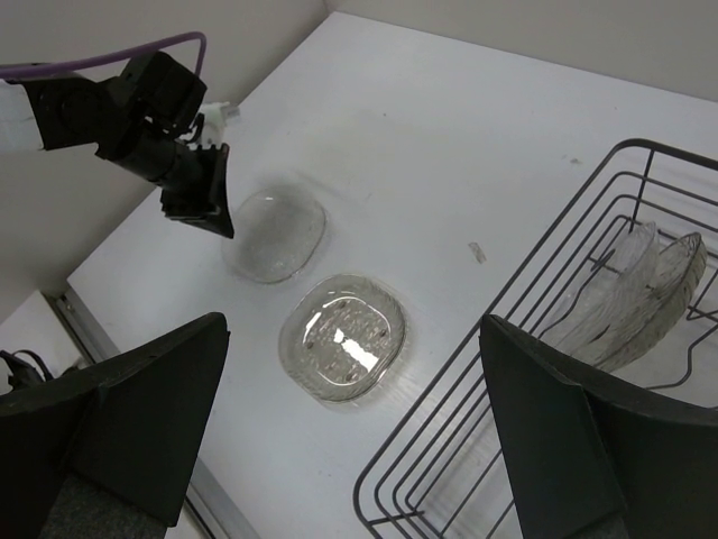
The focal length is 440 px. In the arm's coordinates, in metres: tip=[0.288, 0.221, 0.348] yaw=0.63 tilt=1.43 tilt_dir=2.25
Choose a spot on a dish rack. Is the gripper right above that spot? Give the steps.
Dish rack: pixel (434, 482)
Where the gripper would land: (470, 459)
Gap right in the image ≈ -0.035 m
Gap up in the image ≈ -0.019 m
Image right, in the arm's axes = (cos(yaw), sin(yaw)) = (cos(0.63), sin(0.63)) = (0.808, 0.589)
Image up, in the arm's axes = (-sin(yaw), cos(yaw)) = (-0.589, 0.808)
Move = gap right × image right + gap up × image up = -0.035 × (0.808, 0.589) + (-0.019) × (-0.589, 0.808) = (-0.017, -0.036) m
New position = tip + move = (0.288, 0.221) + (-0.017, -0.036) = (0.271, 0.185) m
Length of the move = √((-0.017)² + (-0.036)²) = 0.040 m
Lined up (within 0.02 m)? 0.040 ≥ 0.02, so no
